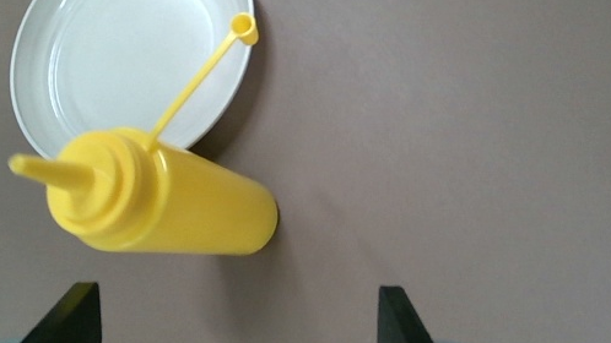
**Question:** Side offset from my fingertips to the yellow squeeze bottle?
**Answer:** Left by 3.9cm

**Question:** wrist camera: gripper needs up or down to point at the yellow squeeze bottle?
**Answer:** Up

